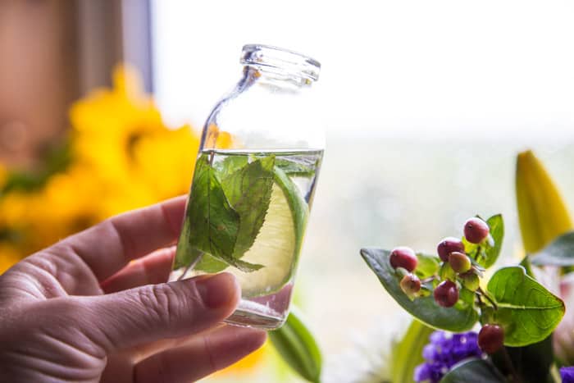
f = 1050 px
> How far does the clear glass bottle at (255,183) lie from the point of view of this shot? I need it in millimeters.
407 mm
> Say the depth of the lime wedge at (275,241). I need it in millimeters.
417 mm
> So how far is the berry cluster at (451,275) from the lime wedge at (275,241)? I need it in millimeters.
74 mm
